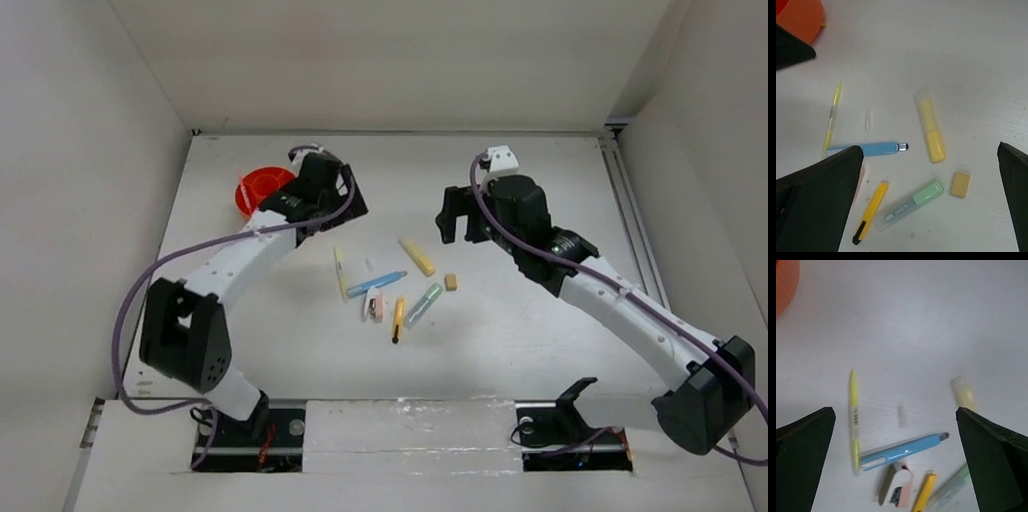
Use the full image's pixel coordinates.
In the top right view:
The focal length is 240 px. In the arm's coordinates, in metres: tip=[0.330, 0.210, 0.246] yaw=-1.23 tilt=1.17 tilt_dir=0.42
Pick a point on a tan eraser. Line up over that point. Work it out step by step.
Tan eraser: pixel (960, 184)
Spot straight below the gripper: (961, 172)
Gap right in the image ≈ -0.003 m
Gap up in the image ≈ -0.017 m
Image right, in the arm's axes = (cos(yaw), sin(yaw)) = (cos(-1.23), sin(-1.23)) = (0.334, -0.942)
Image up, in the arm's axes = (-sin(yaw), cos(yaw)) = (0.942, 0.334)
Move = gap right · image right + gap up · image up = -0.003 · (0.334, -0.942) + (-0.017) · (0.942, 0.334) = (-0.017, -0.003) m
New position = tip + move = (0.330, 0.210) + (-0.017, -0.003) = (0.313, 0.207) m
Length of the move = √((-0.017)² + (-0.003)²) = 0.017 m
Lined up to begin with (within 0.02 m)? 0.017 < 0.02, so yes
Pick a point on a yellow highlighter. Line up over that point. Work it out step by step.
Yellow highlighter: pixel (930, 130)
Spot straight below the gripper: (961, 172)
Gap right in the image ≈ -0.045 m
Gap up in the image ≈ 0.065 m
Image right, in the arm's axes = (cos(yaw), sin(yaw)) = (cos(-1.23), sin(-1.23)) = (0.334, -0.942)
Image up, in the arm's axes = (-sin(yaw), cos(yaw)) = (0.942, 0.334)
Move = gap right · image right + gap up · image up = -0.045 · (0.334, -0.942) + 0.065 · (0.942, 0.334) = (0.046, 0.064) m
New position = tip + move = (0.330, 0.210) + (0.046, 0.064) = (0.376, 0.274) m
Length of the move = √(0.046² + 0.064²) = 0.079 m
Lined up to begin with (within 0.02 m)? 0.079 ≥ 0.02, so no
